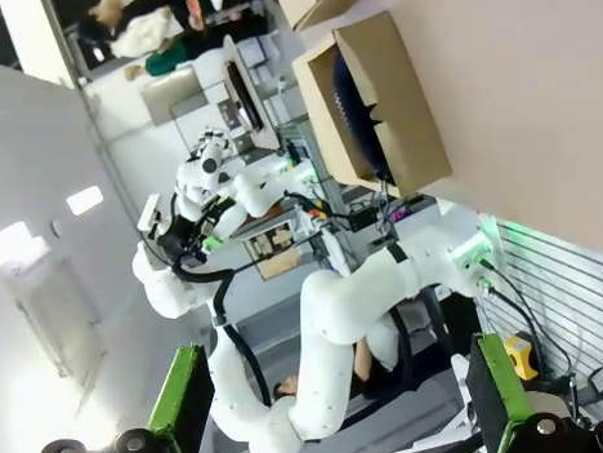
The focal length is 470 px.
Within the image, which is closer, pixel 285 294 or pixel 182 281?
pixel 182 281

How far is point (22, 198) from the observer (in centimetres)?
317.9

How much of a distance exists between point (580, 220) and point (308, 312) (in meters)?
0.629

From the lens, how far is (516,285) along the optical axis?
87.3cm

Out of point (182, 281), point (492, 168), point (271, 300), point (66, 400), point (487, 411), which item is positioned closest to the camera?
point (487, 411)

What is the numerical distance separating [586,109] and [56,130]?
5.083 meters

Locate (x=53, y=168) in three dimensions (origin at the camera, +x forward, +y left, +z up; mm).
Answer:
(4018, 2352, 554)

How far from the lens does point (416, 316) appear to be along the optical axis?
2.909m

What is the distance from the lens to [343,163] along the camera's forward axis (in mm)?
835

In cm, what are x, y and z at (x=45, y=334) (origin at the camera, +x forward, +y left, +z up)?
(263.8, 163.2, -68.2)

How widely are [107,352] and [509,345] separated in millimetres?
3166

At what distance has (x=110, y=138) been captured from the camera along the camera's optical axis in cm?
559.8

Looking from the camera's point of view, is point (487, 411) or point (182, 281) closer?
point (487, 411)

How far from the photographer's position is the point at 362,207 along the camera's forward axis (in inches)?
101.73

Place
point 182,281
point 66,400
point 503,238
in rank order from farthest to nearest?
point 66,400
point 182,281
point 503,238

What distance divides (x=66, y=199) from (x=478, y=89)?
4.236 m

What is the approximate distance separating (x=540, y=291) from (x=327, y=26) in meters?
0.636

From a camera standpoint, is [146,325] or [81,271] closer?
[81,271]

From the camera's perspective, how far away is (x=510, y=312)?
0.948 meters

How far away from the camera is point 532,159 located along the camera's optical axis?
43.7 cm

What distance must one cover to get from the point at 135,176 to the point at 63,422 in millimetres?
3943

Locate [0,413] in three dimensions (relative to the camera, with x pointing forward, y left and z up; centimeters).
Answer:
(186.3, 149.4, -91.6)

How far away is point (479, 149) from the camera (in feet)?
1.751
